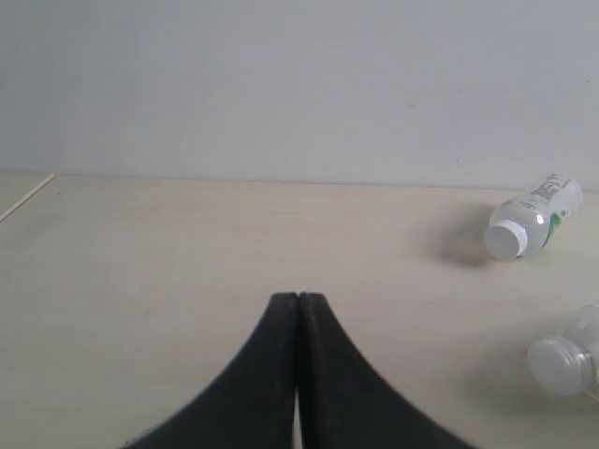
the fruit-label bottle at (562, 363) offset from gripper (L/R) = right 18.4 centimetres
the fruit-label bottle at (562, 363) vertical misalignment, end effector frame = down 14.8 centimetres
